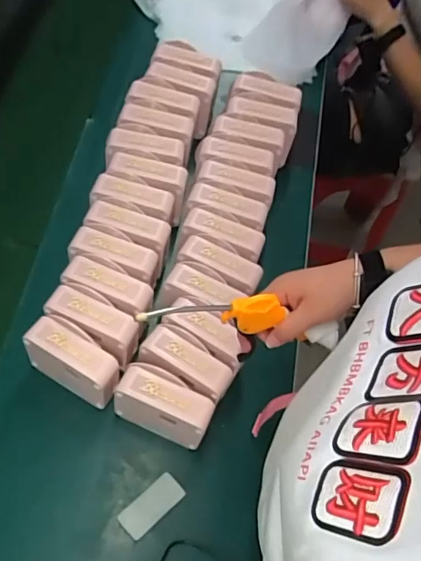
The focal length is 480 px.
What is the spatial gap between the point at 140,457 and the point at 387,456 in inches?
18.04

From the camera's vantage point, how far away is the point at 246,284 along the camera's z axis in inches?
28.07

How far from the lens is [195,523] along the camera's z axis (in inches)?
23.33

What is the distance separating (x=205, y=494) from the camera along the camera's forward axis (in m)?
0.61

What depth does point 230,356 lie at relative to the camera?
645 mm

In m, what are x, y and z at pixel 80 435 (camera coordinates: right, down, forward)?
(-0.187, 0.223, 0.652)

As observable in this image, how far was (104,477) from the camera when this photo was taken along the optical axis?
24.32 inches

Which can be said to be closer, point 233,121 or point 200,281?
point 200,281

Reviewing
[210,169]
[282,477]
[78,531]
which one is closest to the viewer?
[282,477]

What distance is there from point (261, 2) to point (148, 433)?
1.04 m

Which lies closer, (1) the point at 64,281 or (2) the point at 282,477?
(2) the point at 282,477

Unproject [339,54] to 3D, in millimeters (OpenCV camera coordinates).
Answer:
(304, -518, 1308)

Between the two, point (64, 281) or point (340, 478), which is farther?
point (64, 281)

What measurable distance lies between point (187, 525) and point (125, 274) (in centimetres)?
35.4

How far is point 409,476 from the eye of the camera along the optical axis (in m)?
0.23

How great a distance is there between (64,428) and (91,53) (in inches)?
40.25

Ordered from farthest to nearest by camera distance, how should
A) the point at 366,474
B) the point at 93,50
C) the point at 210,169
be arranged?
the point at 93,50 > the point at 210,169 > the point at 366,474

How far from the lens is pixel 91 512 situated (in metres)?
0.59

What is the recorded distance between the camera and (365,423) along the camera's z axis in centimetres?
27.1

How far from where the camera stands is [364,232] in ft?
4.71

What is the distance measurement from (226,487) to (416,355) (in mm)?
413

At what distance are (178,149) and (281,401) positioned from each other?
45.1 cm

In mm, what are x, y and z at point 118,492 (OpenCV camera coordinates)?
(-125, 287, 605)
